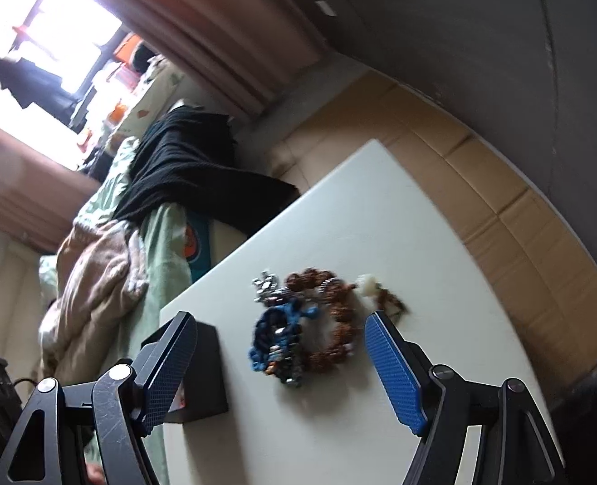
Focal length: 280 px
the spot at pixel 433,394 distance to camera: 0.069 m.
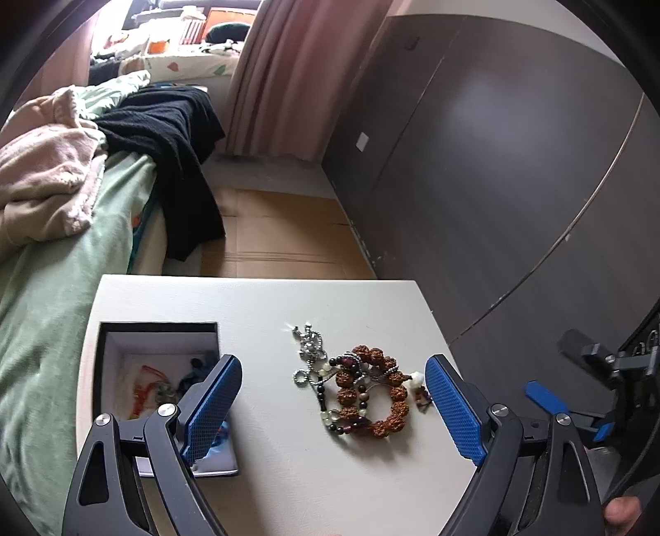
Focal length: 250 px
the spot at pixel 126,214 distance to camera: 0.300 m.
